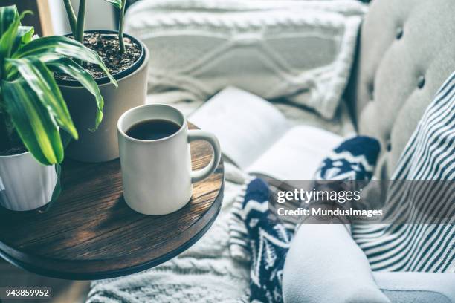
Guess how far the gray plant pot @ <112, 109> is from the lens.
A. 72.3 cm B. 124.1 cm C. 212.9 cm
A
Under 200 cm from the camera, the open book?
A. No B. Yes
B
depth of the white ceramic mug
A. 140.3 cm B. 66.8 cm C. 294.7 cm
B
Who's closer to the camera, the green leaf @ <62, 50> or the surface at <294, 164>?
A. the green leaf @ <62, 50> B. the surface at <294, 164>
A
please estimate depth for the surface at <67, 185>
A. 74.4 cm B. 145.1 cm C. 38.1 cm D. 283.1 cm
A
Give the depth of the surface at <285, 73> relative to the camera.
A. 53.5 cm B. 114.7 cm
B
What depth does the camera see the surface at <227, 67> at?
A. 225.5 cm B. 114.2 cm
B
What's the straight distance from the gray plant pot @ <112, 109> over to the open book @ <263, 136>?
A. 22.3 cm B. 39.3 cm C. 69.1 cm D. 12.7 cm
B
